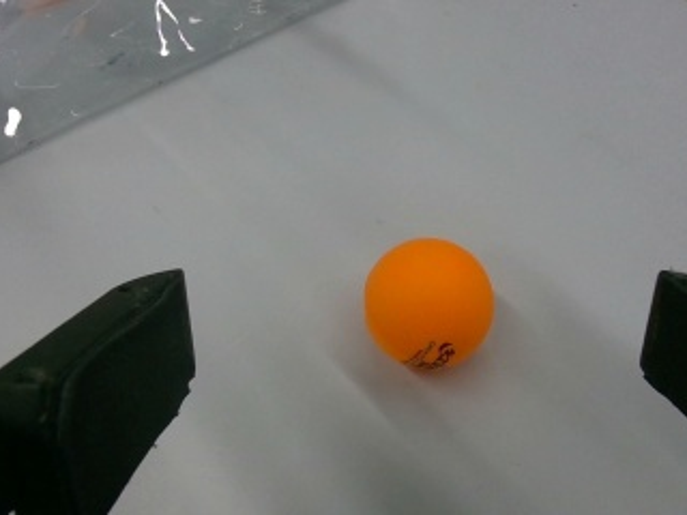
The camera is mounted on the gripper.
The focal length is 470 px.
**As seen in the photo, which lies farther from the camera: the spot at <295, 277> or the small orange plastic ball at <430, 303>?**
the spot at <295, 277>

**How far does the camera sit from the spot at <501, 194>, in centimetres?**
18.8 cm

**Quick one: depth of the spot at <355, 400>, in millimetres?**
149 mm

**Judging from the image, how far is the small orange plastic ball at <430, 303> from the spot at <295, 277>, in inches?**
2.6 in

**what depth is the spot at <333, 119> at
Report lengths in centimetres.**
21.8 cm

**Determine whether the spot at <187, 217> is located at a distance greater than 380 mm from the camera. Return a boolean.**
false

